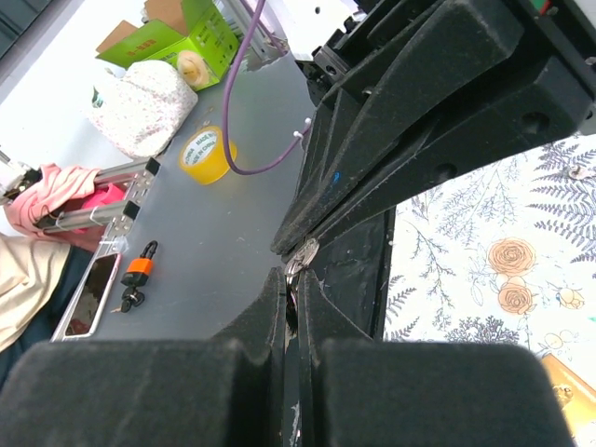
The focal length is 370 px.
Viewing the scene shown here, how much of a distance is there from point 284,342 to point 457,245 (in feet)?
1.09

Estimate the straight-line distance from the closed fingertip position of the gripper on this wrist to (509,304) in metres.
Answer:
0.26

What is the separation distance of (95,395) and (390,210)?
0.42m

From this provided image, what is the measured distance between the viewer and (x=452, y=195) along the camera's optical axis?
0.40 m

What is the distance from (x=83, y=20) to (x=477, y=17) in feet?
8.97

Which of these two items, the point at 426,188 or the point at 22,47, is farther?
the point at 22,47

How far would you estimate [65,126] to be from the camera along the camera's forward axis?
2037mm

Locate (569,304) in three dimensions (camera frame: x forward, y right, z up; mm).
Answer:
(295, 221, -63)

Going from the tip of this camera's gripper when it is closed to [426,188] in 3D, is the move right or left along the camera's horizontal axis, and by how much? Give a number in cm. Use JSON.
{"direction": "right", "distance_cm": 4.9}

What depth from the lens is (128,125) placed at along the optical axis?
0.75 metres

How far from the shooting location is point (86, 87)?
82.2cm

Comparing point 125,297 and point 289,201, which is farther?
point 125,297

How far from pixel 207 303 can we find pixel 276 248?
1.207 feet

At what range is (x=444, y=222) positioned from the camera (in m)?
0.39

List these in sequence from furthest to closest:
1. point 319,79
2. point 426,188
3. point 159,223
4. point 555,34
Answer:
point 159,223 > point 319,79 > point 426,188 > point 555,34

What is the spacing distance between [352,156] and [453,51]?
0.05m

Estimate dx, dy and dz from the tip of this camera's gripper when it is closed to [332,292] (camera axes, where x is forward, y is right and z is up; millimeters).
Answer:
(261, 40, -54)

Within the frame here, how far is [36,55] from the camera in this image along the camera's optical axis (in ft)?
6.41

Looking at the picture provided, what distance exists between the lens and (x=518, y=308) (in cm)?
31.1

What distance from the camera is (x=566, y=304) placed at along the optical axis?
11.65 inches

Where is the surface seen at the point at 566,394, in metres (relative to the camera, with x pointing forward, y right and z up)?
(0.268, 0.199, -0.124)

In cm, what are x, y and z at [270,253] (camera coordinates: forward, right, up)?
(48.7, -3.7, -3.5)

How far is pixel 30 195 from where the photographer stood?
0.81 m

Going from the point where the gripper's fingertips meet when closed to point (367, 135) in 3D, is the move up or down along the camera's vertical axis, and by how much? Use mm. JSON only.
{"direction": "up", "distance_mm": 52}

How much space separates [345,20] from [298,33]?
1.93 inches

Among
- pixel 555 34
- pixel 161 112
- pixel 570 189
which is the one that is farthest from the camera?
pixel 161 112

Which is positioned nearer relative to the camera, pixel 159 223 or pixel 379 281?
pixel 379 281
